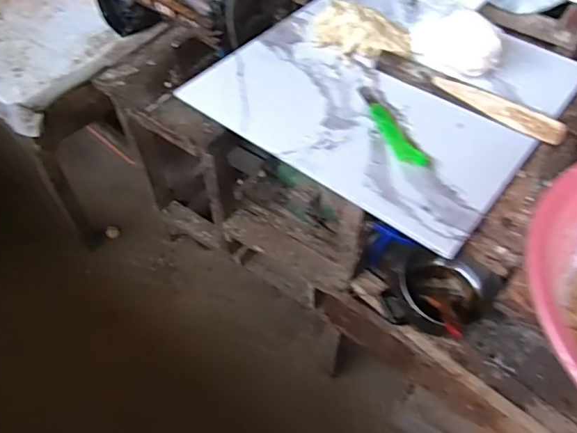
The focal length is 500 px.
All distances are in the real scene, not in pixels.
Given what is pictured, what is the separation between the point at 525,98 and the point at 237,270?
0.97 m

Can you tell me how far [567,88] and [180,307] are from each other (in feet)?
3.84

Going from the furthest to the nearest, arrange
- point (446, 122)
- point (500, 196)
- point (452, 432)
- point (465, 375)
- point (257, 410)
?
point (257, 410) → point (452, 432) → point (465, 375) → point (446, 122) → point (500, 196)

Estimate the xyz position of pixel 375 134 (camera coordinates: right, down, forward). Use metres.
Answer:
(0.129, -0.122, 0.739)

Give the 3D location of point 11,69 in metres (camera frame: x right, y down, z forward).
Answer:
(-0.651, -0.347, 1.212)

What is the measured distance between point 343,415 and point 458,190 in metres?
0.88

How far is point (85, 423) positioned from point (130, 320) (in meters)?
0.29

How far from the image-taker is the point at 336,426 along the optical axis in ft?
4.39

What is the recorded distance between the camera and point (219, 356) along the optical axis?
145.1cm

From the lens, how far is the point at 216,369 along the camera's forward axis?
1.44m

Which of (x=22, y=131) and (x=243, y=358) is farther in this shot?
(x=243, y=358)

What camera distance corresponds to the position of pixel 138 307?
152.2 centimetres

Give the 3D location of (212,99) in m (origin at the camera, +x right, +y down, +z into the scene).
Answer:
(-0.120, -0.186, 0.802)

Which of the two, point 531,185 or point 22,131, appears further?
point 22,131

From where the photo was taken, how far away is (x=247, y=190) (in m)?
1.30

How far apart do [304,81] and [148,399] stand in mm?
1010

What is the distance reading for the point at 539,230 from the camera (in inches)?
20.13

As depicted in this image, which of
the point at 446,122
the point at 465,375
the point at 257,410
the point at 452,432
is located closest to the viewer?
the point at 446,122

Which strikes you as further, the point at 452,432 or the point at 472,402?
the point at 452,432

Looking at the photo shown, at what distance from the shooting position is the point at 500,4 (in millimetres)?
1325

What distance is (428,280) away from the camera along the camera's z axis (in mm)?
965

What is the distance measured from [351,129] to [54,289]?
1.11 m

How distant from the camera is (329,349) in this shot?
52.09 inches
